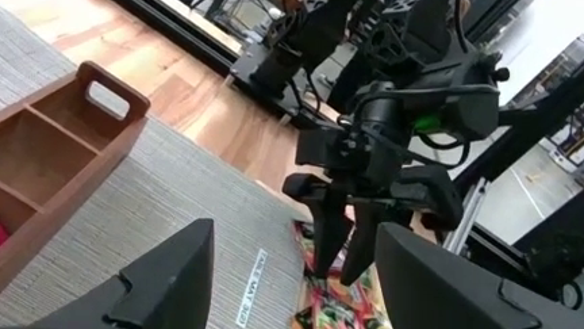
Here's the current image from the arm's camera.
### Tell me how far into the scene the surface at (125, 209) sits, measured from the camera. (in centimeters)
about 37.0 centimeters

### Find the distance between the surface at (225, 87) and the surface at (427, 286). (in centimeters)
about 62.3 centimeters

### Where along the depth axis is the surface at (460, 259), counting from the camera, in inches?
about 3.4 inches

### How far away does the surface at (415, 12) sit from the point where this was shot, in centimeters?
about 45.0 centimeters

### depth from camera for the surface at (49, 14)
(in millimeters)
about 525 millimeters

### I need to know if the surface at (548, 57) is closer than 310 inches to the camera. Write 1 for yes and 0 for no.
1

